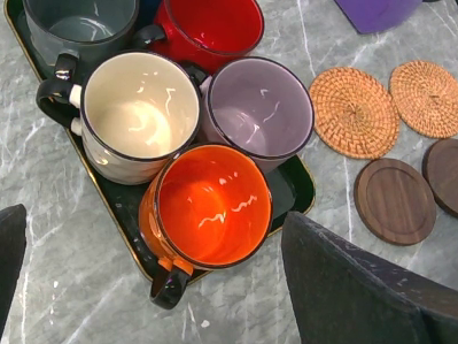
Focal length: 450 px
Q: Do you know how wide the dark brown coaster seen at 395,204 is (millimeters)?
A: roughly 88 mm
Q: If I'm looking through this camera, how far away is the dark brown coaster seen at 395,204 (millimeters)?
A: Approximately 446 mm.
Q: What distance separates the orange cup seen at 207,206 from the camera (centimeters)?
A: Estimated at 39.3 cm.
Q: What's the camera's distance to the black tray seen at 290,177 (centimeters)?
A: Roughly 43.0 cm.
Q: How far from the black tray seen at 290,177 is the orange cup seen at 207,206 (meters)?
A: It's about 0.094 m.
